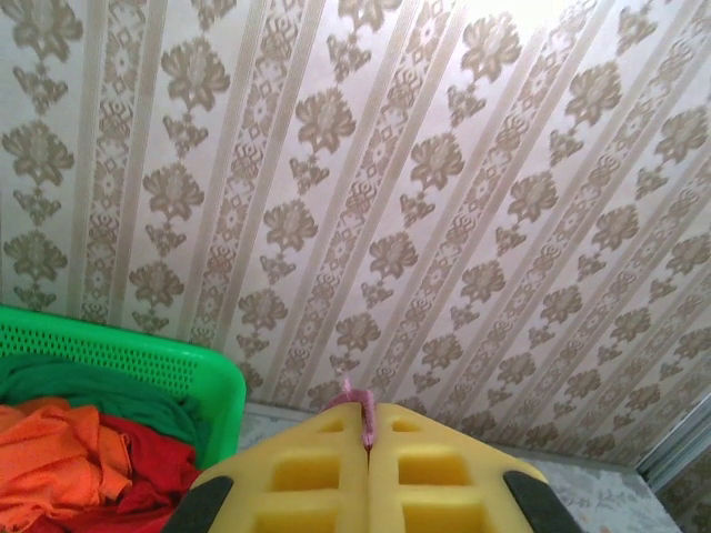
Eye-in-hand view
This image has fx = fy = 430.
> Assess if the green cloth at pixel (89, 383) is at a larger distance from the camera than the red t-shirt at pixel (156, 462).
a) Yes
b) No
a) Yes
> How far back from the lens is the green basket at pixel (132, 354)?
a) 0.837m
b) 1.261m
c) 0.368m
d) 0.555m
d) 0.555m
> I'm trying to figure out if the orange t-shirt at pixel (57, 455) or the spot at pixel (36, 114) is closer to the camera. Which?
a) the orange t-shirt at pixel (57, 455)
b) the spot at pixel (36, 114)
a) the orange t-shirt at pixel (57, 455)
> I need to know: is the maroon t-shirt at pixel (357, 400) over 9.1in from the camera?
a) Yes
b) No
b) No
